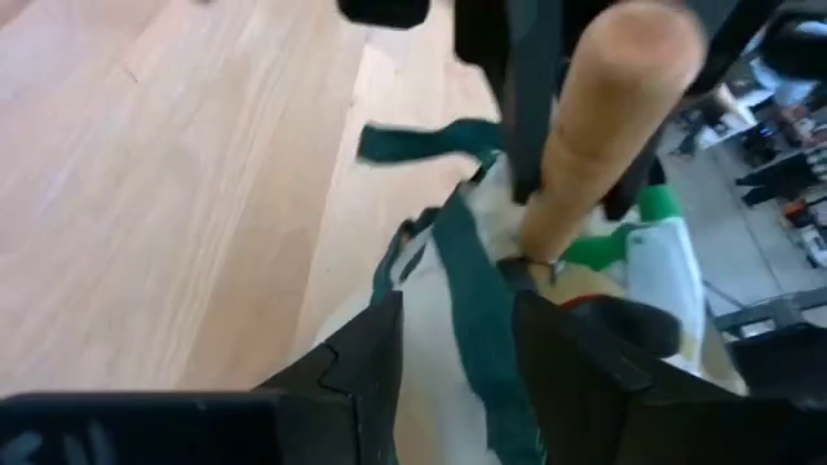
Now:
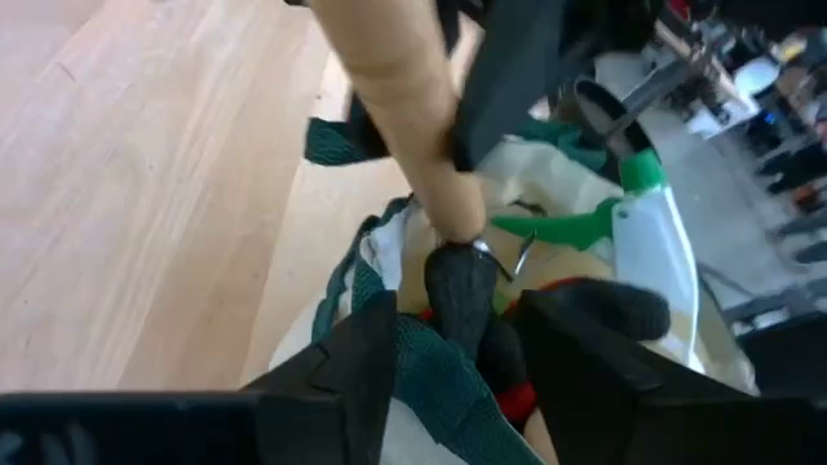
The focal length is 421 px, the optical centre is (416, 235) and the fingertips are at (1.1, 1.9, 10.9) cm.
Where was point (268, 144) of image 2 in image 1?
[308, 145]
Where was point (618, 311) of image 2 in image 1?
[633, 327]
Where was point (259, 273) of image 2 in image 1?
[302, 269]
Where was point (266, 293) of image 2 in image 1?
[308, 289]
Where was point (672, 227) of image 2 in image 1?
[683, 254]
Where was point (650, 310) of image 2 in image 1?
[664, 328]
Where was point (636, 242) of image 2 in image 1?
[649, 266]
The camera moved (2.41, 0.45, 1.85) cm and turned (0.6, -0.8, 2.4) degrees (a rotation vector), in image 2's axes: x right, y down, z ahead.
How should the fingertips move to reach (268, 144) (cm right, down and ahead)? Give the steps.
Match in image 1: (308, 145)
Lens distortion: small
Corrected for the turn = (308, 145) rotated by (-0.6, 0.8, -2.4) degrees = (311, 154)
Disparity in x = 311 − 268 = 43 px
Pixels from centre = 311 − 416 = -105 px
Depth = (focal length × move right − pixels from centre × move ahead) / disparity = (421 × 2.41 − (-105) × 1.85) / 43 = (1014.61 − (-194.25)) / 43 = 1208.86 / 43 = 28.1 cm
Right of the camera = (x − centre x) × depth / focal length = (268 − 416) × 28.1 / 421 = -9.9 cm
Down from the camera = (y − centre y) × depth / focal length = (144 − 235) × 28.1 / 421 = -6.1 cm
Offset = (right, down, depth) − fingertips = (-9.9, -6.1, 28.1) − (1.1, 1.9, 10.9) = (-11.0, -8.0, 17.2) cm
Would the fingertips close on that exact spot? no
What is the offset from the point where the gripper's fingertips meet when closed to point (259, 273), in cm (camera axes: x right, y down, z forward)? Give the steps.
Match in image 1: (302, 269)
Lens distortion: small
Corrected for the turn = (302, 269) rotated by (-0.6, 0.8, -2.4) degrees = (310, 278)
Disparity in x = 310 − 259 = 51 px
Pixels from centre = 310 − 416 = -106 px
Depth = (focal length × move right − pixels from centre × move ahead) / disparity = (421 × 2.41 − (-106) × 1.85) / 51 = (1014.61 − (-196.1)) / 51 = 1210.71 / 51 = 23.7 cm
Right of the camera = (x − centre x) × depth / focal length = (259 − 416) × 23.7 / 421 = -8.8 cm
Down from the camera = (y − centre y) × depth / focal length = (273 − 235) × 23.7 / 421 = 2.1 cm
Offset = (right, down, depth) − fingertips = (-8.8, 2.1, 23.7) − (1.1, 1.9, 10.9) = (-9.9, 0.2, 12.8) cm
Would the fingertips close on that exact spot? no
